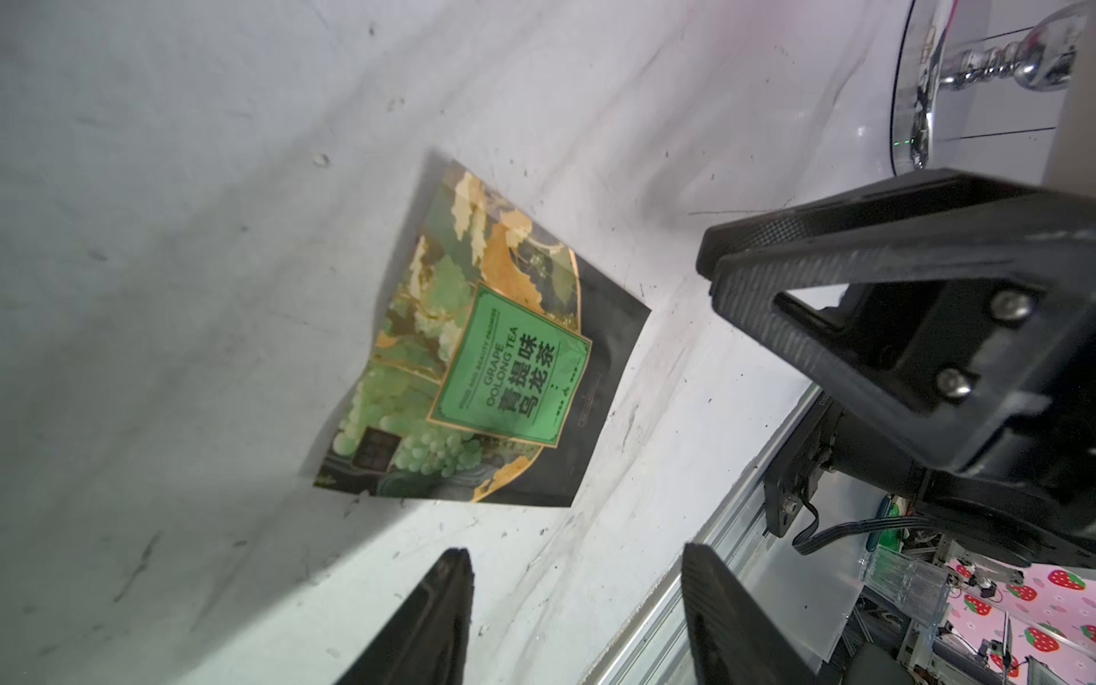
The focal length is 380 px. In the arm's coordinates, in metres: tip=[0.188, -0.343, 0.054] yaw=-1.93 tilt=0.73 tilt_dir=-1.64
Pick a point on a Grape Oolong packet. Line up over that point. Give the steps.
Grape Oolong packet: pixel (488, 381)
Going straight down, the gripper lands at: (489, 485)
Gap right in the image: about 0.002 m
Gap up in the image: about 0.033 m
Image right, in the arm's axes = (cos(yaw), sin(yaw)) = (cos(-1.93), sin(-1.93)) = (-0.352, -0.936)
Image up, in the arm's axes = (-sin(yaw), cos(yaw)) = (0.936, -0.352)
Move = gap right * image right + gap up * image up = 0.002 * (-0.352, -0.936) + 0.033 * (0.936, -0.352) = (0.030, -0.013) m
New position = tip + move = (0.188, -0.343) + (0.030, -0.013) = (0.218, -0.356) m
Length of the move = sqrt(0.030^2 + (-0.013)^2) = 0.033 m
Lined up before the move (within 0.02 m)? 0.033 >= 0.02, so no
